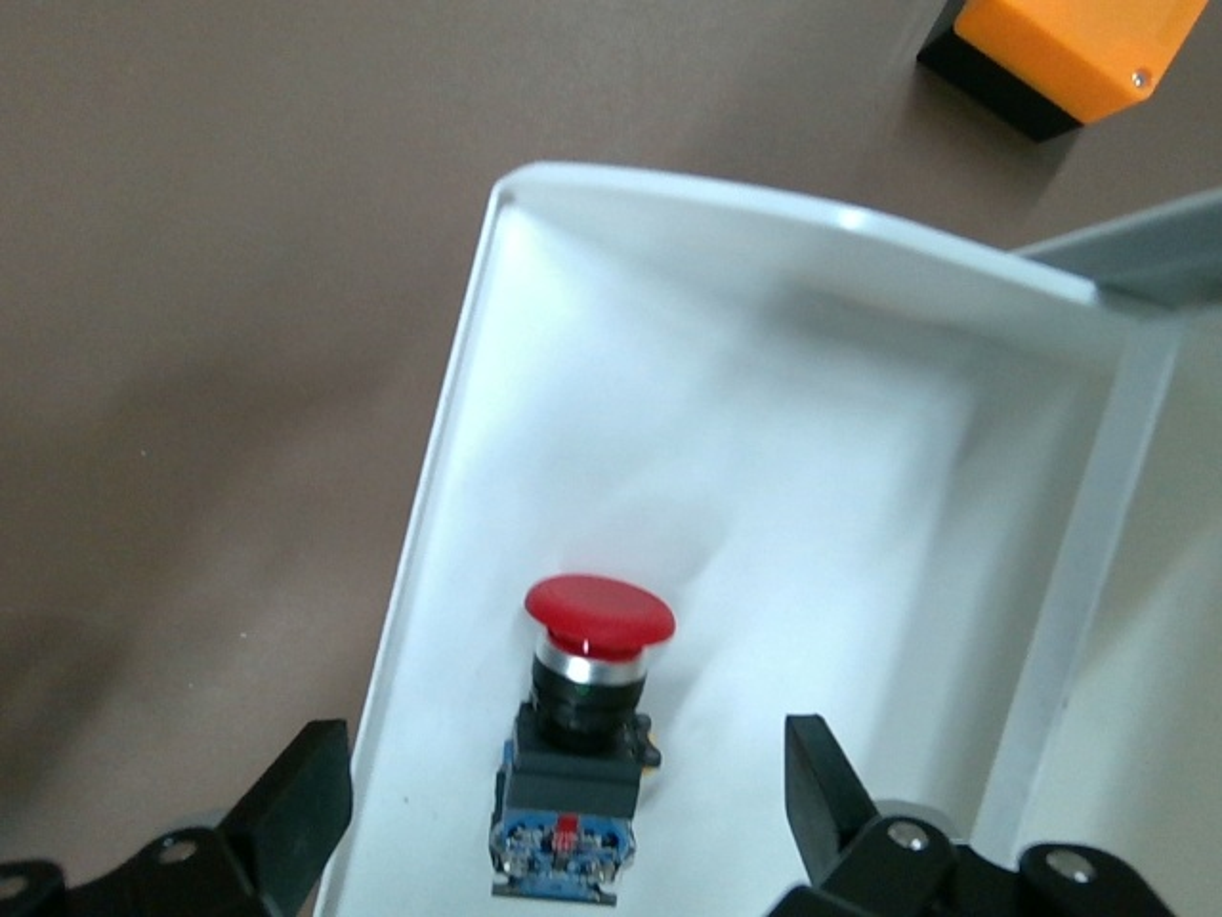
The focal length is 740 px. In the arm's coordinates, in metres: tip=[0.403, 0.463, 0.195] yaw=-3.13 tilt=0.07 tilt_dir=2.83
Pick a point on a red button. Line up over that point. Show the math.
Red button: at (604, 619)
Going straight down, the gripper lands at: (565, 693)
Offset right in the image: about 0.010 m
Offset up in the image: about 0.019 m
Image right, in the arm's axes = (cos(yaw), sin(yaw)) = (cos(-3.13), sin(-3.13)) = (-1.000, -0.012)
Image up, in the arm's axes = (-sin(yaw), cos(yaw)) = (0.012, -1.000)
Move = offset right * image right + offset up * image up = 0.010 * (-1.000, -0.012) + 0.019 * (0.012, -1.000) = (-0.010, -0.019) m
New position = tip + move = (0.403, 0.463) + (-0.010, -0.019) = (0.393, 0.444) m
Length of the move = sqrt((-0.010)^2 + (-0.019)^2) = 0.021 m
Lined up already (within 0.02 m)? 0.021 >= 0.02, so no
